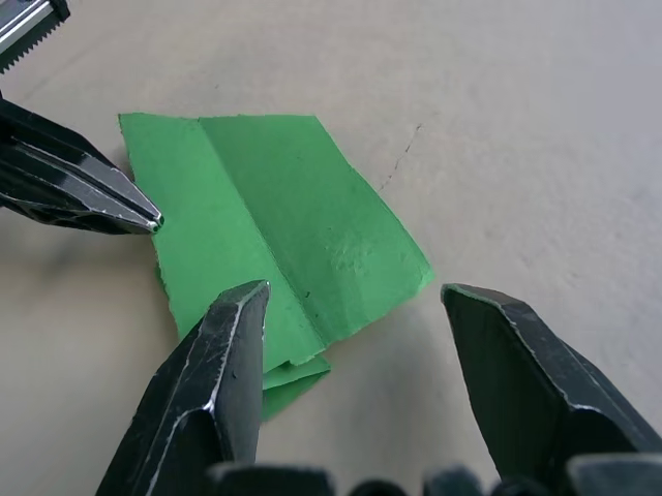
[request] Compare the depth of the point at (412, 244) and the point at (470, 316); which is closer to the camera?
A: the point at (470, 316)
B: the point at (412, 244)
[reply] A
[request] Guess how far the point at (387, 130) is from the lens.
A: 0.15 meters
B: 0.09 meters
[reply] A
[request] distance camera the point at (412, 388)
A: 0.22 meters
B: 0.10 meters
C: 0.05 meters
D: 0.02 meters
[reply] B
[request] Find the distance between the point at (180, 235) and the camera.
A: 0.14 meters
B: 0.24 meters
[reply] A
